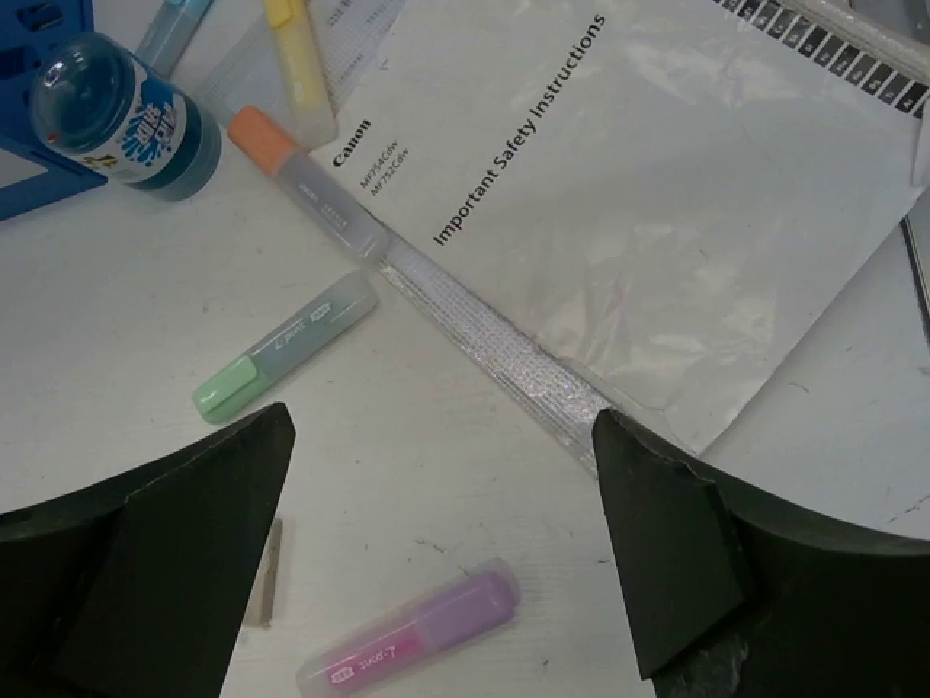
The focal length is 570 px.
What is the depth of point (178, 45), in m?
0.354
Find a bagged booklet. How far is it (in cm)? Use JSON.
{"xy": [654, 189], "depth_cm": 26.4}
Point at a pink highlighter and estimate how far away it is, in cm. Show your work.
Pixel: (416, 628)
Edges: (395, 611), (421, 662)
Size in pixels = √((421 − 395)² + (662 − 611)²) = 57 px
True size ≈ 2.7 cm
Depth = focal length × true size ÷ size in pixels = 570 × 2.7 ÷ 57 = 27.0 cm
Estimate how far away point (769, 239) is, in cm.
24.8
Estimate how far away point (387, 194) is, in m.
0.300
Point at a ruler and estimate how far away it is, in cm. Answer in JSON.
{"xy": [480, 327], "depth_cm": 28.6}
